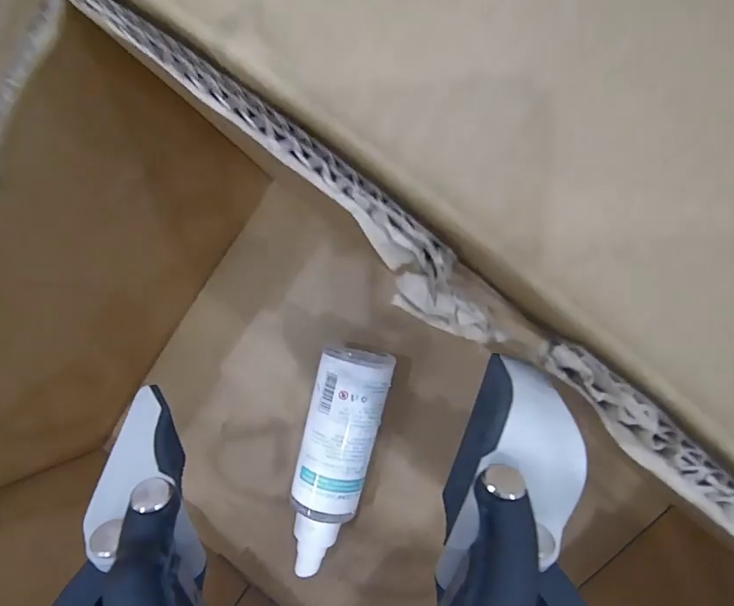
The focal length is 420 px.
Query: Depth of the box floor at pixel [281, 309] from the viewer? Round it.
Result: 25 centimeters
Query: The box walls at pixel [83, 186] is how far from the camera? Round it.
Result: 14 centimeters
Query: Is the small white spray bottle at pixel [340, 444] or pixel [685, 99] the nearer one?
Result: pixel [685, 99]
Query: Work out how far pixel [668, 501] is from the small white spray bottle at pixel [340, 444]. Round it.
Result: 18 centimeters
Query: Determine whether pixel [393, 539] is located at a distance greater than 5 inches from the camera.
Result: yes
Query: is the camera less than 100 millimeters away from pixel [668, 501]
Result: no
